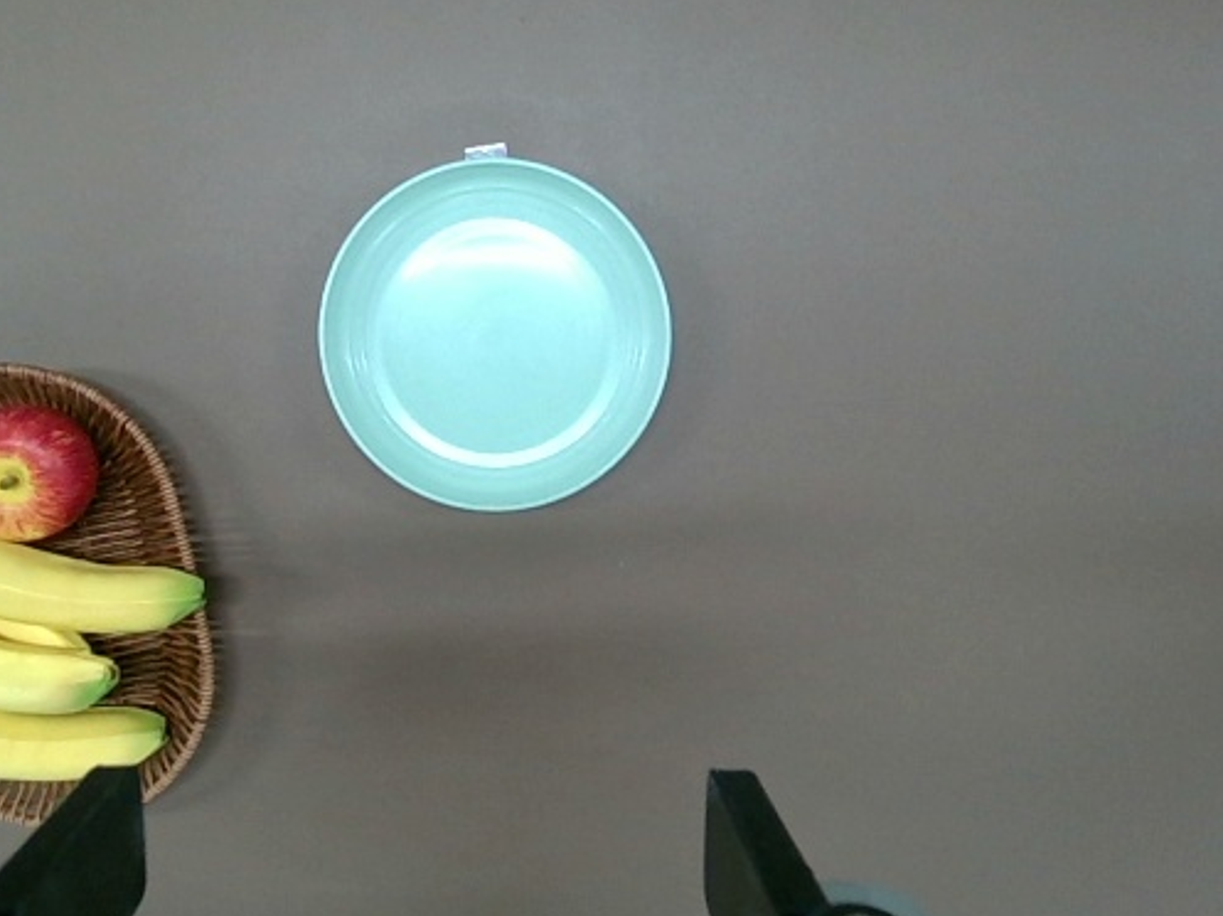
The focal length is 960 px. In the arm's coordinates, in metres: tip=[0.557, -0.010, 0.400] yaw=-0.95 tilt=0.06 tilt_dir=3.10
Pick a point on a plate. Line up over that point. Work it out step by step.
Plate: at (493, 333)
Spot straight below the gripper: (496, 443)
Offset right in the image ≈ -0.001 m
Offset up in the image ≈ 0.064 m
Image right, in the arm's axes = (cos(yaw), sin(yaw)) = (cos(-0.95), sin(-0.95)) = (0.582, -0.813)
Image up, in the arm's axes = (-sin(yaw), cos(yaw)) = (0.813, 0.582)
Move = offset right · image right + offset up · image up = -0.001 · (0.582, -0.813) + 0.064 · (0.813, 0.582) = (0.051, 0.038) m
New position = tip + move = (0.557, -0.010) + (0.051, 0.038) = (0.608, 0.028) m
Distance to move = √(0.051² + 0.038²) = 0.064 m
Lined up to begin with (within 0.02 m)? 0.064 ≥ 0.02, so no
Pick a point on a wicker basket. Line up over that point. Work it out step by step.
Wicker basket: at (131, 523)
Spot straight below the gripper: (496, 443)
Offset right in the image ≈ -0.216 m
Offset up in the image ≈ -0.044 m
Image right, in the arm's axes = (cos(yaw), sin(yaw)) = (cos(-0.95), sin(-0.95)) = (0.582, -0.813)
Image up, in the arm's axes = (-sin(yaw), cos(yaw)) = (0.813, 0.582)
Move = offset right · image right + offset up · image up = -0.216 · (0.582, -0.813) + (-0.044) · (0.813, 0.582) = (-0.161, 0.150) m
New position = tip + move = (0.557, -0.010) + (-0.161, 0.150) = (0.396, 0.140) m
Distance to move = √((-0.161)² + 0.150²) = 0.220 m
Lined up to begin with (within 0.02 m)? 0.220 ≥ 0.02, so no
